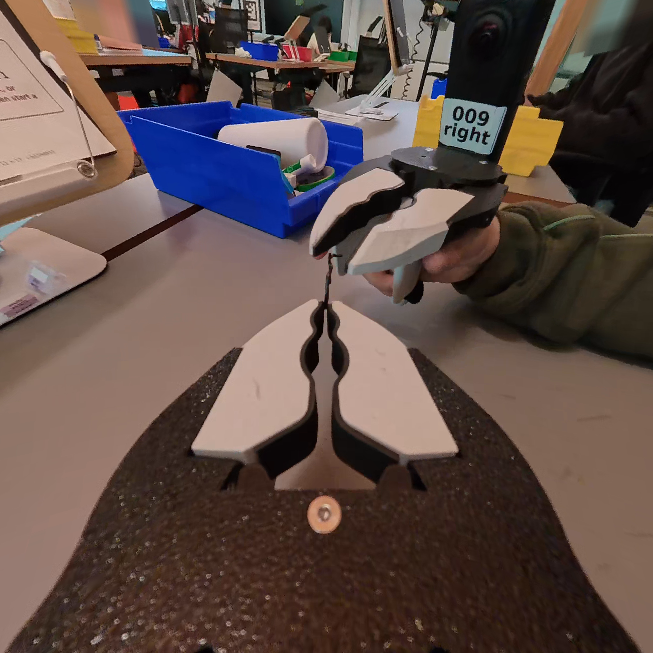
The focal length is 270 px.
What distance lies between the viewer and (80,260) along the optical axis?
11.87 inches

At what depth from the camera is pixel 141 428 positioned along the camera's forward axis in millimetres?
185

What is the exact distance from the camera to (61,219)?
1.202 ft

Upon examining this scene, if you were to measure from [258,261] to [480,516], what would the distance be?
1.056 feet

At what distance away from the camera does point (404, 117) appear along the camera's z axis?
105.7cm

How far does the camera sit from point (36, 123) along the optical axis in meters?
0.205

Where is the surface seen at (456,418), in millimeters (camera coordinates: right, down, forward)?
(34, 24, 71)

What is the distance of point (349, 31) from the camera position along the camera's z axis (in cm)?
488.1

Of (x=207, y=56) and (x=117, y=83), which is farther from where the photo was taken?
(x=207, y=56)

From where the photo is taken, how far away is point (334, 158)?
45.8cm

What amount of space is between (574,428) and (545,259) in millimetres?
132

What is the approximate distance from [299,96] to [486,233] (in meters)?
0.743

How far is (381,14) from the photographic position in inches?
191.29

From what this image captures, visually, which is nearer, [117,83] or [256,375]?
[256,375]

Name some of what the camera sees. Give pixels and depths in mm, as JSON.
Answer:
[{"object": "blue bin", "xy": [225, 176], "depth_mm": 345}, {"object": "green sleeve", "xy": [565, 275], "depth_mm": 227}, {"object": "white roll", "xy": [279, 137], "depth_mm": 409}, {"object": "grey table", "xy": [142, 317], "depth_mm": 254}, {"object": "yellow bin", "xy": [530, 140], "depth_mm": 560}]

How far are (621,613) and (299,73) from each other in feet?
12.763

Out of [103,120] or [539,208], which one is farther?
[103,120]

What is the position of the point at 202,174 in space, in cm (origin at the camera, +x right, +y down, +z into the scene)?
(-16.6, -20.4, 36.7)
